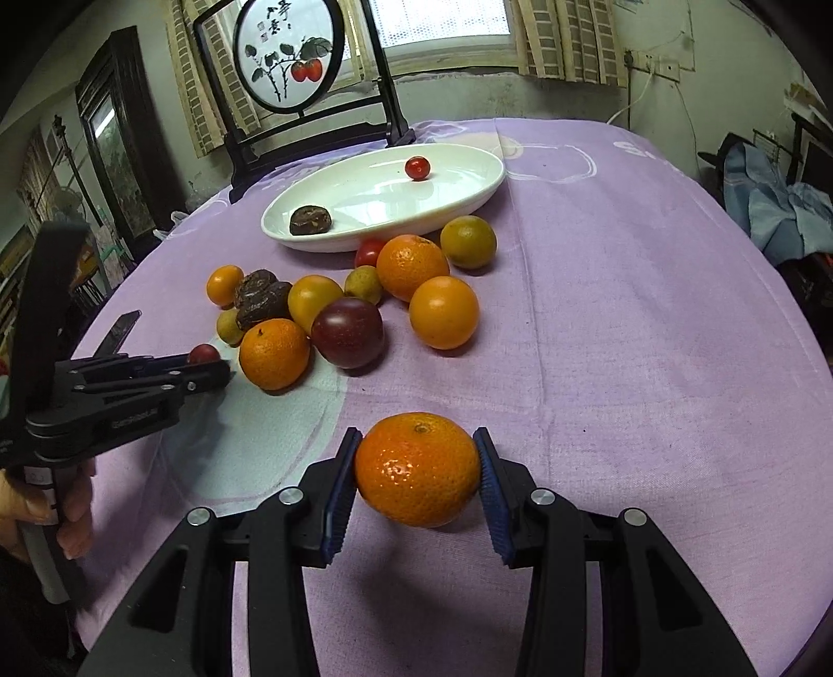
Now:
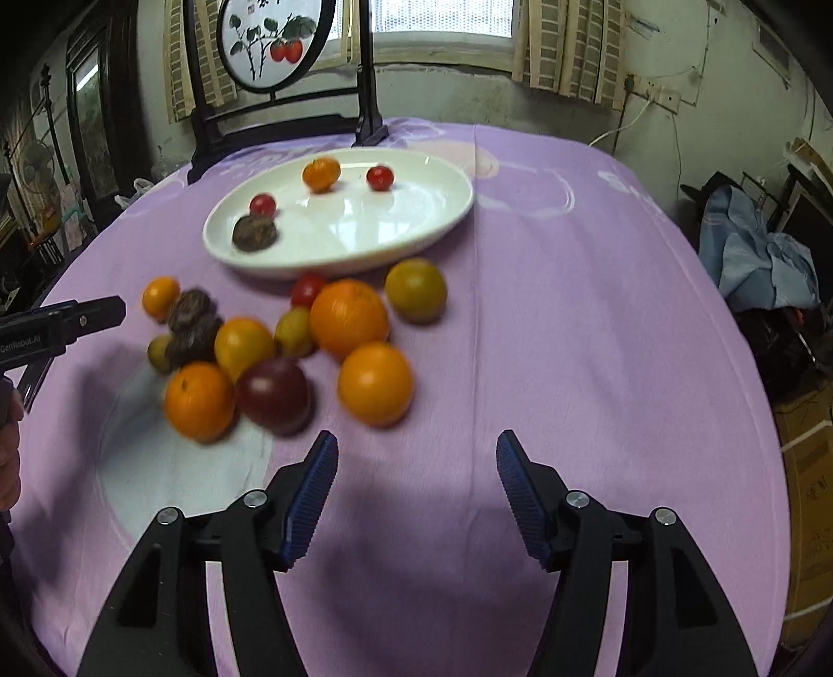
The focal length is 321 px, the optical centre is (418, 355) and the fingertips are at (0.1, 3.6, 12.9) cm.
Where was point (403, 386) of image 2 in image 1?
[470, 309]
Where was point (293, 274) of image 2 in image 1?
[354, 244]
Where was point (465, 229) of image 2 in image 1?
[502, 199]
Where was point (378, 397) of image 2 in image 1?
[450, 316]
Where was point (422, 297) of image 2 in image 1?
[475, 243]
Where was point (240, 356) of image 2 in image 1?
[314, 304]
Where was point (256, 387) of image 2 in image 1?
[334, 322]
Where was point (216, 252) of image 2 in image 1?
[278, 237]
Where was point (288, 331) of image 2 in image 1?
[357, 284]
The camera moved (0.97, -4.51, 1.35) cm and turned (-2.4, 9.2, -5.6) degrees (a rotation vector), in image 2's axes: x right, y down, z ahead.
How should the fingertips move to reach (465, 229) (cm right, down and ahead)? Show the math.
Same point in image 1: (502, 199)
Lens distortion: too large to triangulate
Depth by eye: about 26.4 cm
Right of the camera: about 4.2 cm
Down from the camera: about -11.0 cm
From the fingertips = (right, down, depth) - fingertips = (4.2, -11.0, 26.4) - (0.1, 3.6, 12.9) = (4.1, -14.6, 13.5) cm
Between the fingers? no
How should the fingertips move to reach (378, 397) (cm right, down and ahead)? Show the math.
Same point in image 1: (450, 316)
Lens distortion: small
Corrected for the turn = (450, 316) rotated by (2.4, -9.2, 5.6) degrees = (403, 303)
Shift in y = 303 - 397 = -94 px
Pixels from centre = 303 - 355 = -52 px
Depth = (focal length * move down - pixels from centre * move ahead) / shift = (321 * (-4.51) - (-52) * 1.35) / (-94) = (-1447.71 - (-70.2)) / (-94) = -1377.51 / (-94) = 14.7 cm
Right of the camera = (x - centre x) * depth / focal length = (378 - 418) * 14.7 / 321 = -1.8 cm
Down from the camera = (y - centre y) * depth / focal length = (397 - 355) * 14.7 / 321 = 1.9 cm
From the fingertips = (right, down, depth) - fingertips = (-1.8, 1.9, 14.7) - (0.1, 3.6, 12.9) = (-1.9, -1.7, 1.8) cm
Between the fingers? no
